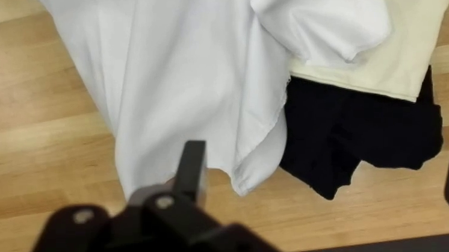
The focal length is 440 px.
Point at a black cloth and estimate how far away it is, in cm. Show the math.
Location: (351, 126)
Opposite edges: (287, 139), (441, 129)
Apparent size = sqrt((441 - 287)^2 + (139 - 129)^2) = 154 px
Actual size ≈ 13.3 cm
Depth = focal length * actual size / apparent size = 440 * 13.3 / 154 = 38.0 cm
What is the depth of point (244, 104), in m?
0.317
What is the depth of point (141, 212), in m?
0.111
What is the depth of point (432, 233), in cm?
45.8
